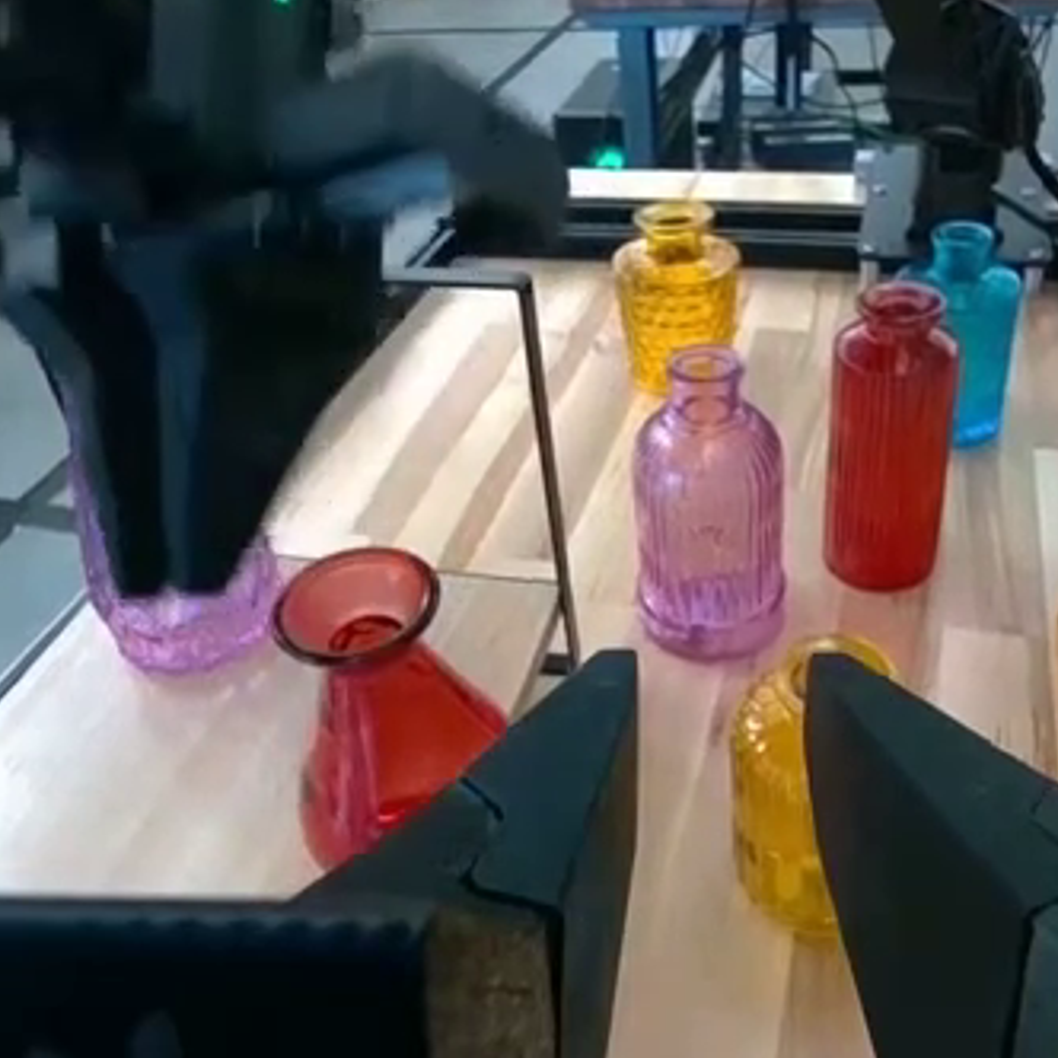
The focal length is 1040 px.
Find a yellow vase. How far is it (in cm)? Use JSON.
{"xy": [673, 266], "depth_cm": 57.0}
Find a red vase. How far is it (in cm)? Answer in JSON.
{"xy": [893, 348], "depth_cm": 40.6}
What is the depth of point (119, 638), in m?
0.382
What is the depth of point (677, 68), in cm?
202.0
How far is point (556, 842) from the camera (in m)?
0.065
